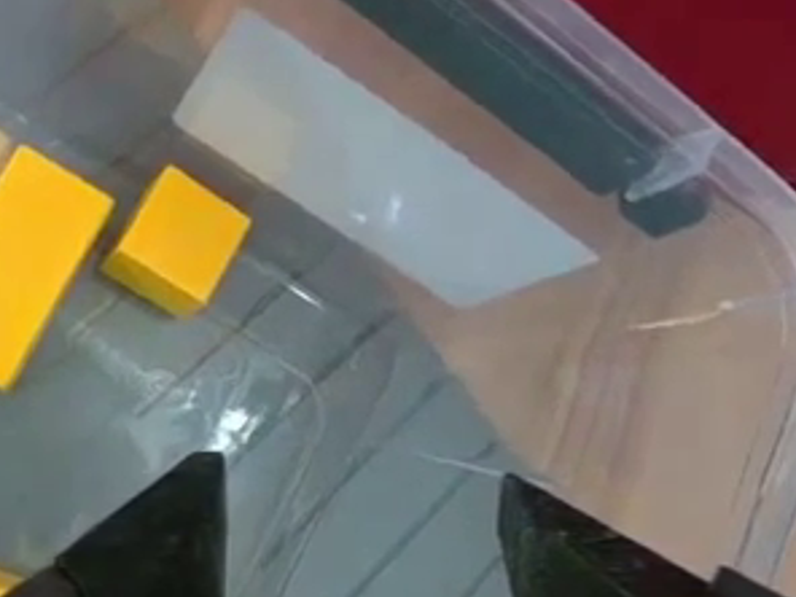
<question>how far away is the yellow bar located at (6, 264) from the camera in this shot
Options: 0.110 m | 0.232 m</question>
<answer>0.232 m</answer>
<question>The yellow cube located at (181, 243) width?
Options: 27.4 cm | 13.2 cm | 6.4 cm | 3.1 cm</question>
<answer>3.1 cm</answer>
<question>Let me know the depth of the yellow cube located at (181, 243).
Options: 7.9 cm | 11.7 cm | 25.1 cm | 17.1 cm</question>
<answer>25.1 cm</answer>
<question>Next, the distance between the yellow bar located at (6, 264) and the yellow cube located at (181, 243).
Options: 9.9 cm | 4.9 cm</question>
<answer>4.9 cm</answer>
